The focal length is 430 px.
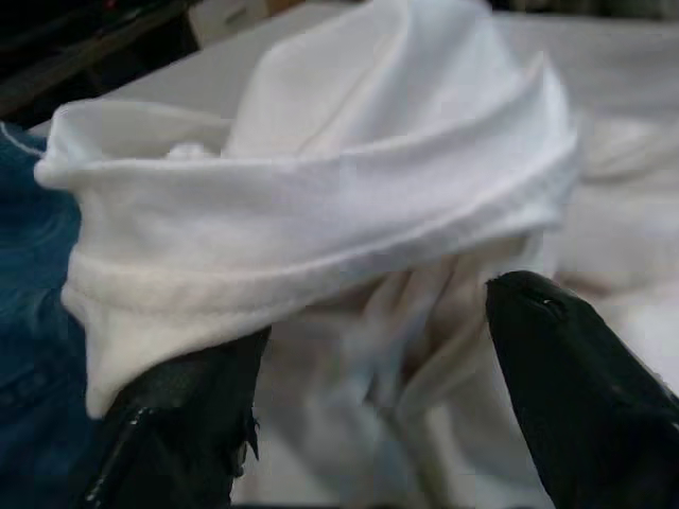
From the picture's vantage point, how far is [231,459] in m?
0.072

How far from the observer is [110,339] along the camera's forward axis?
71 millimetres

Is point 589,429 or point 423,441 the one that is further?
point 423,441

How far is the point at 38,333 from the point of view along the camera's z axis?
153 millimetres

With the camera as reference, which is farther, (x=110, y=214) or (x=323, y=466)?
(x=323, y=466)

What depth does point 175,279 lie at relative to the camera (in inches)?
2.74

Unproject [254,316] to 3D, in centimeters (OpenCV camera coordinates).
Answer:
(-1.5, 1.0, 7.1)

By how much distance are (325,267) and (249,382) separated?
0.078 ft

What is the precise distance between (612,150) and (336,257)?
0.719ft

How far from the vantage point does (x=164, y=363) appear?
0.066 meters

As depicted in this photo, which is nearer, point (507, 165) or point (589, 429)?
point (589, 429)

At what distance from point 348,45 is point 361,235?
51 mm

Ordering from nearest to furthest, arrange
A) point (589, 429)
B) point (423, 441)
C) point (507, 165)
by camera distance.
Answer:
point (589, 429) → point (507, 165) → point (423, 441)

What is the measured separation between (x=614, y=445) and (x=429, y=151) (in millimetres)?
57

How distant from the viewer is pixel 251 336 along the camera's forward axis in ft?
0.240

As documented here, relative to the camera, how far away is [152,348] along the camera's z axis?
0.222 feet

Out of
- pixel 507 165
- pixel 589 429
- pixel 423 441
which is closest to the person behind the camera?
pixel 589 429

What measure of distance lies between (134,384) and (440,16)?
0.327ft

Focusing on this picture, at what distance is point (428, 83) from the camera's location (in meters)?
0.097

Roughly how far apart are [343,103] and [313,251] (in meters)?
0.035

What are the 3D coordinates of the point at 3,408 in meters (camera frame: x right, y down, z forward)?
(-0.125, 0.057, 0.157)

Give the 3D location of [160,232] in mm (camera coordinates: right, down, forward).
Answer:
(-31, -4, 73)

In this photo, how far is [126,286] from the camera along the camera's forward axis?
7.2 cm
